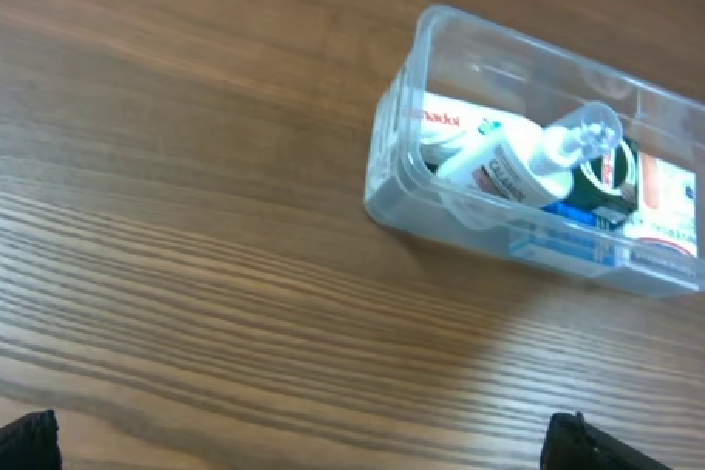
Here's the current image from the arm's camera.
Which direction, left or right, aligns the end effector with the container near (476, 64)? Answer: right
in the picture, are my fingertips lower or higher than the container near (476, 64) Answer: lower
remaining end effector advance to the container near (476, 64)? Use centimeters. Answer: 32
